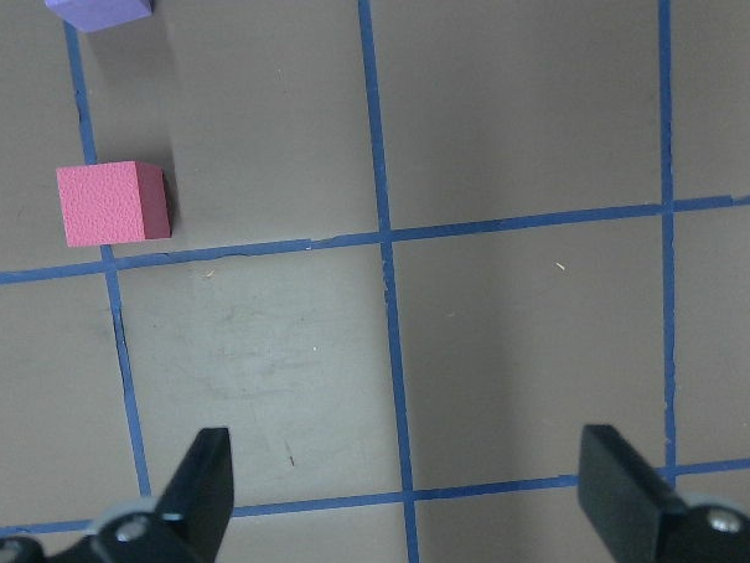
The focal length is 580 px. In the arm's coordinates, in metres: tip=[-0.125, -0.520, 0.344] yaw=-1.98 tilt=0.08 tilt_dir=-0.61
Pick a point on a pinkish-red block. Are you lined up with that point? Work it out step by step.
Pinkish-red block: pixel (112, 201)
Going straight down, the gripper lands at: (380, 287)
Error right in the picture ≈ -0.201 m
Error up in the picture ≈ 0.075 m
Picture right, in the arm's axes = (cos(yaw), sin(yaw)) = (cos(-1.98), sin(-1.98)) = (-0.398, -0.917)
Picture up, in the arm's axes = (-sin(yaw), cos(yaw)) = (0.917, -0.398)
Move = error right × picture right + error up × picture up = -0.201 × (-0.398, -0.917) + 0.075 × (0.917, -0.398) = (0.149, 0.154) m
Target = tip + move = (-0.125, -0.520) + (0.149, 0.154) = (0.024, -0.366) m
Distance to move = √(0.149² + 0.154²) = 0.214 m
Lined up (within 0.02 m)? 0.214 ≥ 0.02, so no
